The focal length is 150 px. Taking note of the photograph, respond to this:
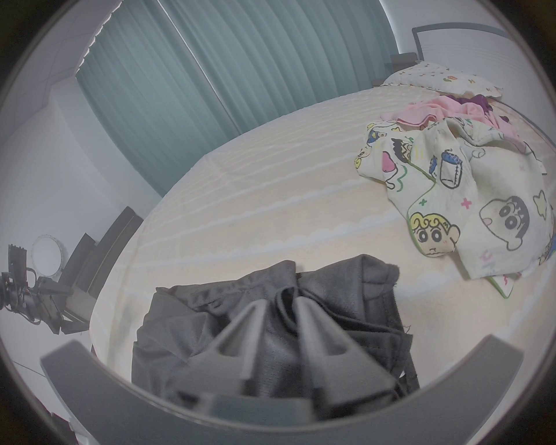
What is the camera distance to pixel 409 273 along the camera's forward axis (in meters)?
0.097

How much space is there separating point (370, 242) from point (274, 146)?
42.2 centimetres

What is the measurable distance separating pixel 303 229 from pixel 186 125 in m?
1.805

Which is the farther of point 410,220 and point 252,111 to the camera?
point 252,111

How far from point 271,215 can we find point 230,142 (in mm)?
1070

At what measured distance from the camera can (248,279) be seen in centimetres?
11.3

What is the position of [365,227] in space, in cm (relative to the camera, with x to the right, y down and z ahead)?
(9.3, 0.5, 14.4)

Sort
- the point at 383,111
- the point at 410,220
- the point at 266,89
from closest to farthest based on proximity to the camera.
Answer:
the point at 410,220, the point at 383,111, the point at 266,89

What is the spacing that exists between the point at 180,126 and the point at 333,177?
1817mm

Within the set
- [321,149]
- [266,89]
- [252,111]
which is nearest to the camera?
[321,149]

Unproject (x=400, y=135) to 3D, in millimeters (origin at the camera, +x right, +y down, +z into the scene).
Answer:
(168, -120, 152)

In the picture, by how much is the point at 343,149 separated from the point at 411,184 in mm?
187

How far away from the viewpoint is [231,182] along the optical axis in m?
0.380

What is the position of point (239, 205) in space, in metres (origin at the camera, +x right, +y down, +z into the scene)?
(-0.074, -0.034, 0.282)

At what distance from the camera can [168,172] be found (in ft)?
5.539

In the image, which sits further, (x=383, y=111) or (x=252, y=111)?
(x=252, y=111)

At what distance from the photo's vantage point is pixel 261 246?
0.623 ft

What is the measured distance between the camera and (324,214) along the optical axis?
0.181 metres

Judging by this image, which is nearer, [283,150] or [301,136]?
[283,150]

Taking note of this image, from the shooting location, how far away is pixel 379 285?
0.237 feet

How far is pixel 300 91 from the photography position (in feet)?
3.389

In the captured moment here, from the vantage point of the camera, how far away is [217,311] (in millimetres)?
99

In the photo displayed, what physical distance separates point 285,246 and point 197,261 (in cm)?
15.4
